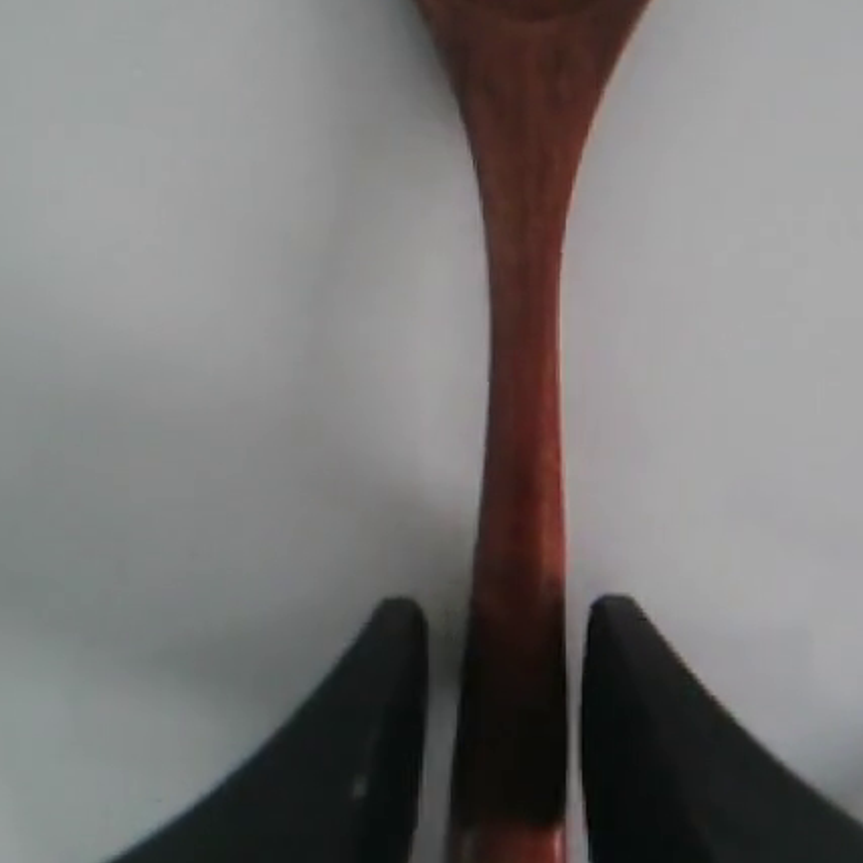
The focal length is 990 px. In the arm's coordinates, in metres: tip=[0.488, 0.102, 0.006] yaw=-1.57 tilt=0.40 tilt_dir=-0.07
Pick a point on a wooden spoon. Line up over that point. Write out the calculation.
Wooden spoon: at (532, 33)
Going straight down, the gripper lands at: (508, 668)
Offset right in the picture ≈ 0.001 m
Offset up in the picture ≈ 0.077 m
Picture right, in the arm's axes = (cos(yaw), sin(yaw)) = (cos(-1.57), sin(-1.57)) = (0.001, -1.000)
Picture up, in the arm's axes = (-sin(yaw), cos(yaw)) = (1.000, 0.001)
Move = offset right × picture right + offset up × picture up = 0.001 × (0.001, -1.000) + 0.077 × (1.000, 0.001) = (0.077, -0.001) m
Target = tip + move = (0.488, 0.102) + (0.077, -0.001) = (0.565, 0.101) m
Length of the move = √(0.077² + (-0.001)²) = 0.077 m
Lined up to begin with (within 0.02 m)? 0.077 ≥ 0.02, so no
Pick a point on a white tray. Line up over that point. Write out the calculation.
White tray: at (178, 300)
Going straight down, the gripper lands at: (508, 668)
Offset right in the picture ≈ -0.044 m
Offset up in the picture ≈ 0.045 m
Picture right, in the arm's axes = (cos(yaw), sin(yaw)) = (cos(-1.57), sin(-1.57)) = (0.001, -1.000)
Picture up, in the arm's axes = (-sin(yaw), cos(yaw)) = (1.000, 0.001)
Move = offset right × picture right + offset up × picture up = -0.044 × (0.001, -1.000) + 0.045 × (1.000, 0.001) = (0.045, 0.044) m
Target = tip + move = (0.488, 0.102) + (0.045, 0.044) = (0.533, 0.146) m
Length of the move = √(0.045² + 0.044²) = 0.063 m
Lined up to begin with (within 0.02 m)? 0.063 ≥ 0.02, so no
